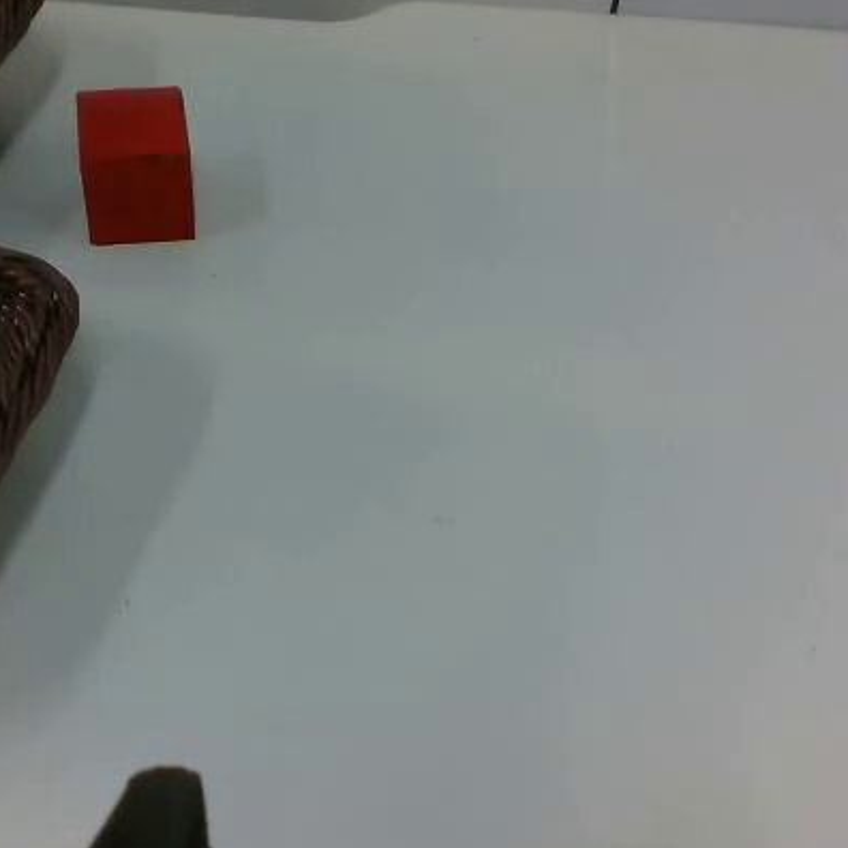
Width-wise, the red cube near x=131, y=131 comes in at 0.047 metres.
